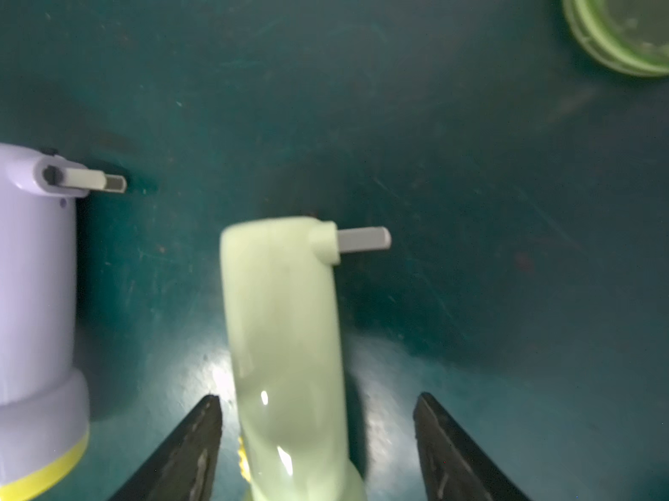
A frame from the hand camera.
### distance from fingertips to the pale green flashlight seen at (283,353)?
about 0.030m

